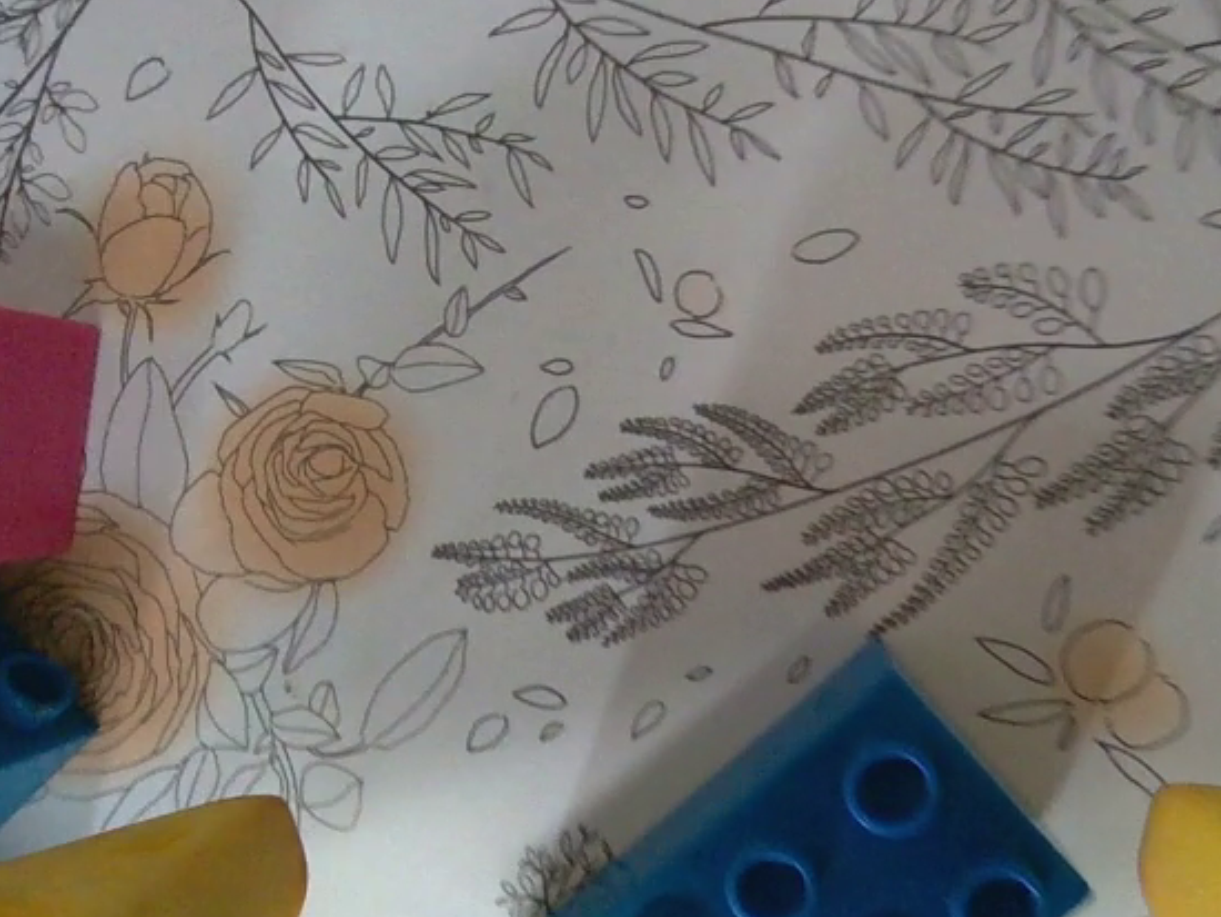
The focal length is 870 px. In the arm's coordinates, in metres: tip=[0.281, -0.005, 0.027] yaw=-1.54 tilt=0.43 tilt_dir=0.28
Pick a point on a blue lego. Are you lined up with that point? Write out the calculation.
Blue lego: at (43, 727)
Spot straight below the gripper: (723, 836)
Error right in the picture ~ -0.089 m
Error up in the picture ~ 0.009 m
Picture right, in the arm's axes = (cos(yaw), sin(yaw)) = (cos(-1.54), sin(-1.54)) = (0.031, -1.000)
Picture up, in the arm's axes = (-sin(yaw), cos(yaw)) = (1.000, 0.031)
Move = error right * picture right + error up * picture up = -0.089 * (0.031, -1.000) + 0.009 * (1.000, 0.031) = (0.006, 0.089) m
Goal = tip + move = (0.281, -0.005) + (0.006, 0.089) = (0.287, 0.084) m
Distance to move = sqrt(0.006**2 + 0.089**2) = 0.089 m
Lined up (within 0.02 m)? 0.089 >= 0.02, so no
